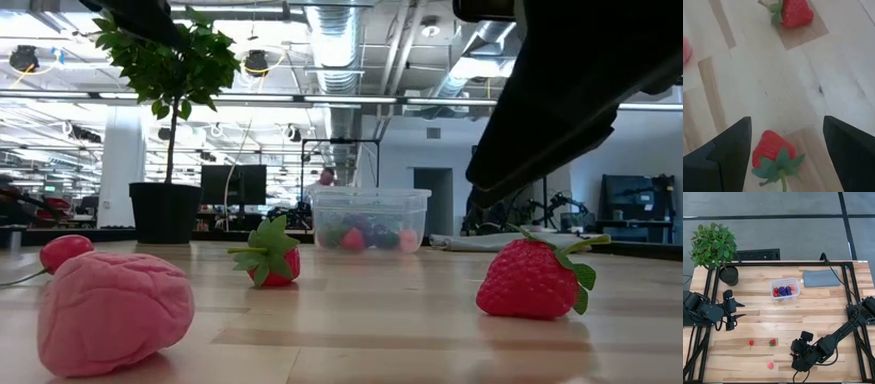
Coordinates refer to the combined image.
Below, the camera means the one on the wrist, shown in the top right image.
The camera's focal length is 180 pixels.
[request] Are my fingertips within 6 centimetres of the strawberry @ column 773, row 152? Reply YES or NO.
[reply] YES.
